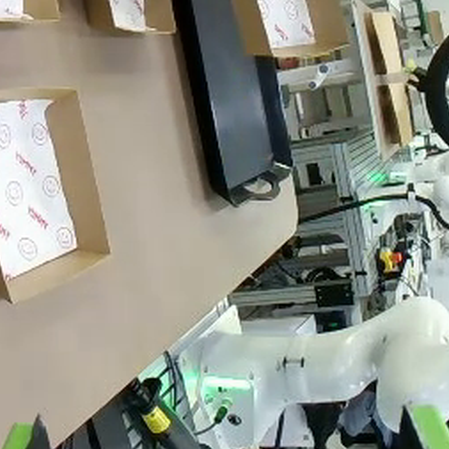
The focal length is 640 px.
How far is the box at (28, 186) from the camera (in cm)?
49.7
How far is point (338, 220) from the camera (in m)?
2.480
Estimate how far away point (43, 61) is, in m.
0.515
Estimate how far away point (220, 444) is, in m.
0.993
